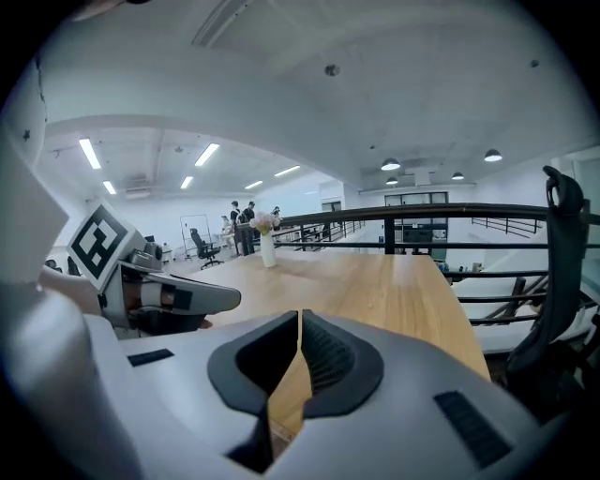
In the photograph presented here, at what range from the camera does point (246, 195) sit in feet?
19.907

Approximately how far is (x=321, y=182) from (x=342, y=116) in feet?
9.390

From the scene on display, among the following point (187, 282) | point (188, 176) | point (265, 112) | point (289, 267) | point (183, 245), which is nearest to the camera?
point (187, 282)

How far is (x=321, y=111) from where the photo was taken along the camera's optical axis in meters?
2.483

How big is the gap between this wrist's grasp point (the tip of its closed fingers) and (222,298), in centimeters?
8.4

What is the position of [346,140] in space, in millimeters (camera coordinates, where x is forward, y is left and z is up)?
(3511, -1327, 2943)

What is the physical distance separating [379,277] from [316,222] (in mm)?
648

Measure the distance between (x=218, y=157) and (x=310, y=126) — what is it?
307.2 cm

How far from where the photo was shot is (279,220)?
76.5cm

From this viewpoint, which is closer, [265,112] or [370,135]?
[265,112]

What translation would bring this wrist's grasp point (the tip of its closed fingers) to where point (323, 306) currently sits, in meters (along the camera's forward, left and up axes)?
(0.260, -0.070, -0.125)

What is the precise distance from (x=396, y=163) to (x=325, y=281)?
4.053 metres

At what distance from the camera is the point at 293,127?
219.0cm

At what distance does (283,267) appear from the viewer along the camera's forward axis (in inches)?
28.31

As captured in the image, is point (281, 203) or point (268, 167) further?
point (281, 203)

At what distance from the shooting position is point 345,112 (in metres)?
2.483

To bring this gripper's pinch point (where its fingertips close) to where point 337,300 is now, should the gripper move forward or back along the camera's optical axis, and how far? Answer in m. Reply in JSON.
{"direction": "forward", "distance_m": 0.276}

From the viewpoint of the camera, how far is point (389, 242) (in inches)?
30.43

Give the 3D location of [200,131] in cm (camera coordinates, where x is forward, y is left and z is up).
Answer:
(117.2, 114.8, 125.1)

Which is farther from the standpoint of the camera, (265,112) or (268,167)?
(268,167)

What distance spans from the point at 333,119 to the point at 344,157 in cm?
138.0

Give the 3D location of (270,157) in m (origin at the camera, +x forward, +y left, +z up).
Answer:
(4.356, 1.028, 2.829)

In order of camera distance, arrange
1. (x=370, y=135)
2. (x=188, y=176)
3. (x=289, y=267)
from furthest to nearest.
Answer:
(x=188, y=176)
(x=370, y=135)
(x=289, y=267)

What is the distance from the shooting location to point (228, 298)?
14.1 centimetres

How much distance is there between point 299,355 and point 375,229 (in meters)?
6.442

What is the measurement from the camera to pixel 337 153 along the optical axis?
11.631ft

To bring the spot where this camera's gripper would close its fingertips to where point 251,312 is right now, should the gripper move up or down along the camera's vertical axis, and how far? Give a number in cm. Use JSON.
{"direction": "down", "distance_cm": 15.1}
